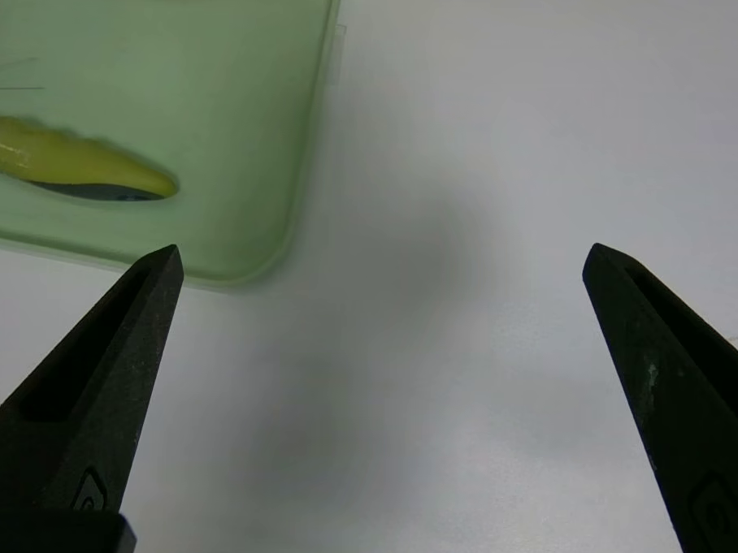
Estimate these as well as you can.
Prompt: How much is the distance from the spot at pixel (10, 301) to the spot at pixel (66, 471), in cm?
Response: 25.3

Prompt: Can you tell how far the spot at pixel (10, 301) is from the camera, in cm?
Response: 26.6

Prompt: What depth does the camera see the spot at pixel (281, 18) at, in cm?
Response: 26.1

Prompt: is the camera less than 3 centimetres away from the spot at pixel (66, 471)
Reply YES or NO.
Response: NO

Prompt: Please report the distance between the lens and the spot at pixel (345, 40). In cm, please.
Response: 26.0

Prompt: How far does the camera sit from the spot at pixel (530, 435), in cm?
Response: 23.8

